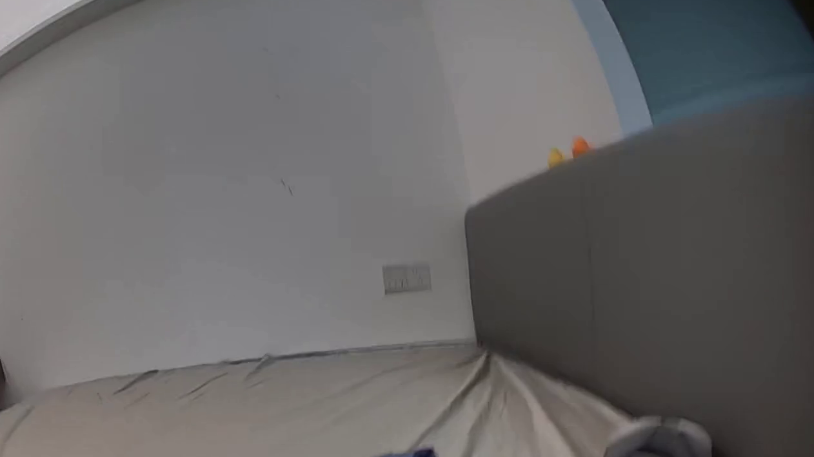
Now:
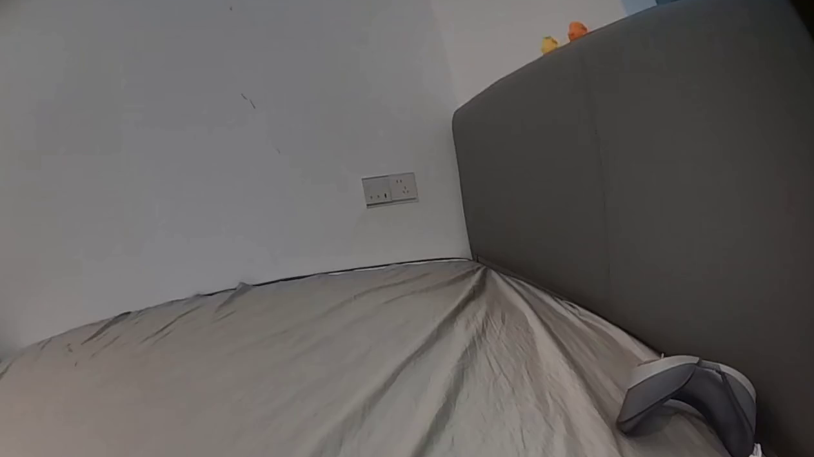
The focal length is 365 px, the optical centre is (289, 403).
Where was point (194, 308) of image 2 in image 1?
[223, 374]
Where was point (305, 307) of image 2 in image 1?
[330, 382]
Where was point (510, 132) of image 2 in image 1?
[516, 232]
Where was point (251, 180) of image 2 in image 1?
[283, 261]
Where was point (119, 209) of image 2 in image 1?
[158, 272]
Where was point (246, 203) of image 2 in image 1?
[277, 281]
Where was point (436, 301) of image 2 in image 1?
[448, 382]
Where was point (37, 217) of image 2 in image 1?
[77, 267]
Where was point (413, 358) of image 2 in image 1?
[430, 430]
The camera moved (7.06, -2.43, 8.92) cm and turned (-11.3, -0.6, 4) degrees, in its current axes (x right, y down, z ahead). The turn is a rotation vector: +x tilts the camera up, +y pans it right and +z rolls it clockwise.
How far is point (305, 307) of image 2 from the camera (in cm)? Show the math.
Same point in image 1: (330, 382)
Lens distortion: small
Without the rotation = (330, 382) rotated by (11.3, 0.6, -4) degrees = (331, 305)
Shift in x = 331 - 305 = 26 px
Pixels from centre = 331 - 289 = 42 px
Depth = (focal length · move right - pixels from centre · move ahead) / shift = (365 · 7.06 - 42 · 8.92) / 26 = (2576.9 - 374.64) / 26 = 2202.26 / 26 = 84.7 cm
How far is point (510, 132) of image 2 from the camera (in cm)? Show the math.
Same point in image 1: (516, 232)
Lens distortion: too large to triangulate
Depth by eye ≈ 56.0 cm
